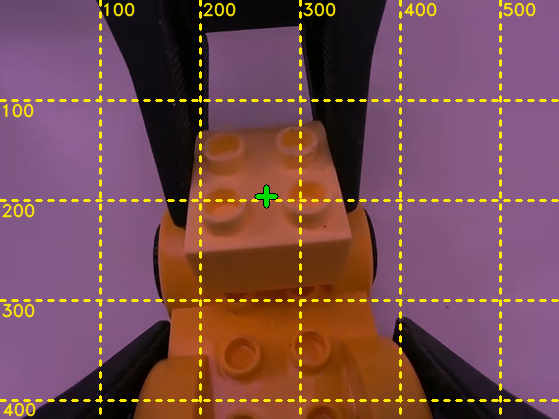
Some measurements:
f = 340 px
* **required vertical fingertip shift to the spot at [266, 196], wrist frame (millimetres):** 44 up
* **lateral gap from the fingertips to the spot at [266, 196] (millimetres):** 4 left
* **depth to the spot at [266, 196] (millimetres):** 74
